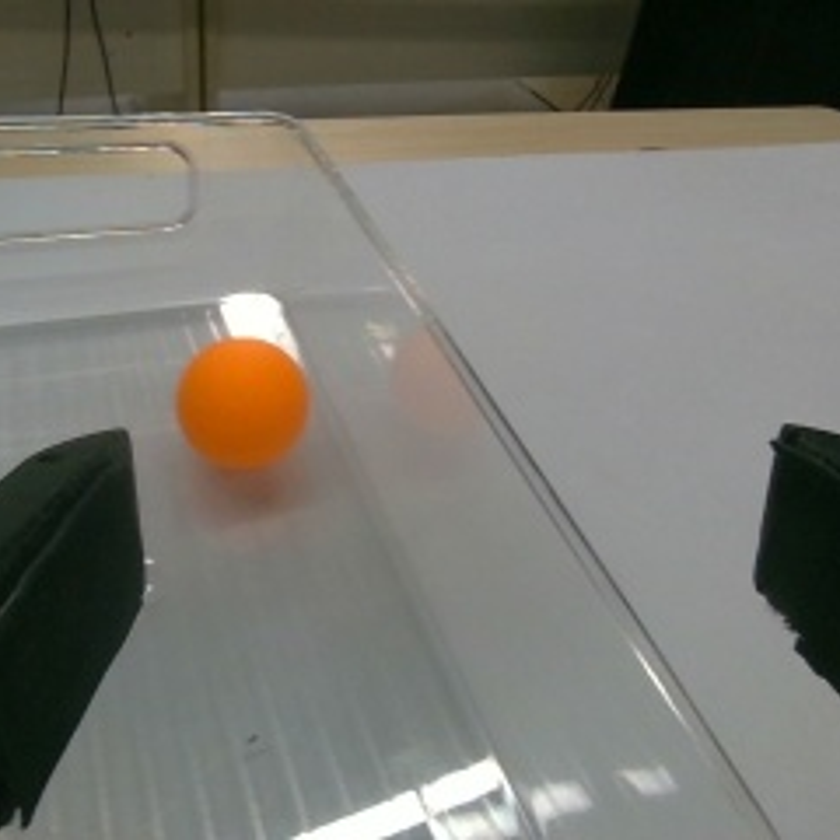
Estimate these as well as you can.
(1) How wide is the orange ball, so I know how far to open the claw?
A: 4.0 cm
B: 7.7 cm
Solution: A
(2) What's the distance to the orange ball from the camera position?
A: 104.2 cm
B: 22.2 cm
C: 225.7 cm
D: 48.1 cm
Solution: B
